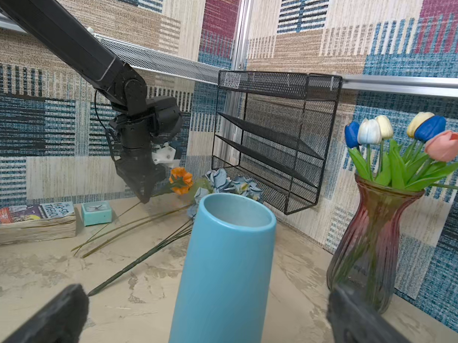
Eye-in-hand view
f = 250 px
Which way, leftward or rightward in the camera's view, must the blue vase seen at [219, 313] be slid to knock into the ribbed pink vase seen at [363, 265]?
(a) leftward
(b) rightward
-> (b)
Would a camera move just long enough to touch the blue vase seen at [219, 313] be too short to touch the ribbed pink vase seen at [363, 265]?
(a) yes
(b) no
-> (a)
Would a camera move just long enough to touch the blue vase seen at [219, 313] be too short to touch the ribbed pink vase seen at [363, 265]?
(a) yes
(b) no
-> (a)
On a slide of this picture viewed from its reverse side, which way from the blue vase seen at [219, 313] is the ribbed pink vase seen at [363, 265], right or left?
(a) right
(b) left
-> (b)
